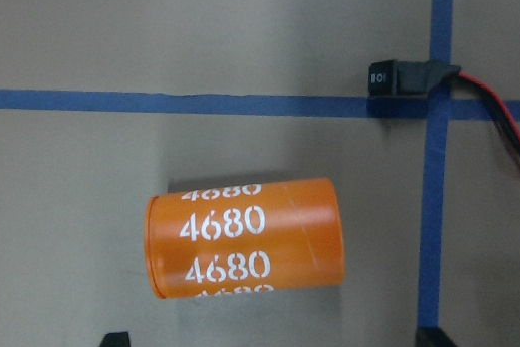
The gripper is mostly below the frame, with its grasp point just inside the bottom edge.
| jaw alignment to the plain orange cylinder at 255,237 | left by 0 inches; up by 1 inch |
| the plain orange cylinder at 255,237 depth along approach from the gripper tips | 1 inch |
